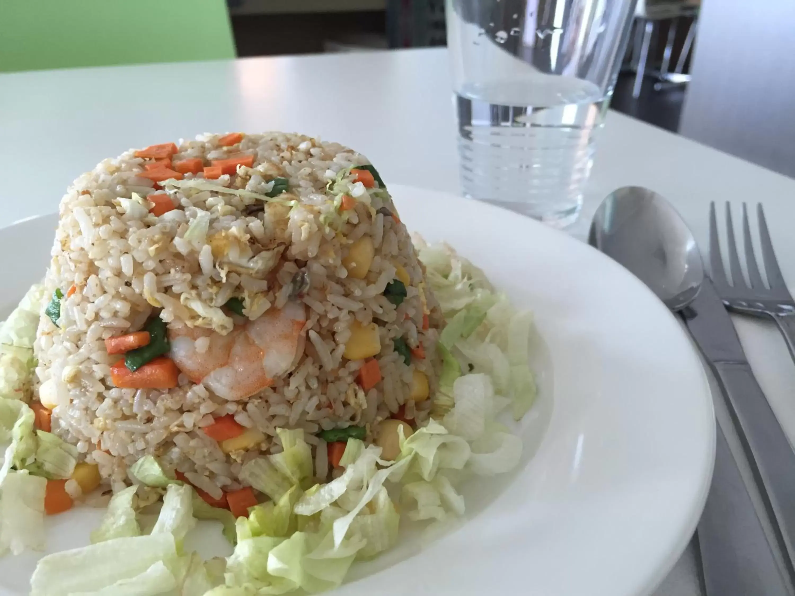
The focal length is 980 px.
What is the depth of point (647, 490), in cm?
24.0
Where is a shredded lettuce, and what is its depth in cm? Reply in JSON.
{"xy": [222, 189], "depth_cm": 27.7}
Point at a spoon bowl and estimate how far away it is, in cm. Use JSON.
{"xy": [650, 243], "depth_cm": 37.8}
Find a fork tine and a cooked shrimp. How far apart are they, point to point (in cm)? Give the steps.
Fork tine: pixel (769, 253), depth ≈ 36.8 cm
Cooked shrimp: pixel (242, 352), depth ≈ 27.0 cm
Offset across the image ≈ 18.5 cm
Depth offset = 36.8 − 27.0 = 9.8 cm
Total distance = √(offset across the image² + depth offset²) = √(18.5² + 9.8²) = 20.9 cm
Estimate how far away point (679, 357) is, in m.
0.279
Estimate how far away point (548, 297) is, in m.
0.330
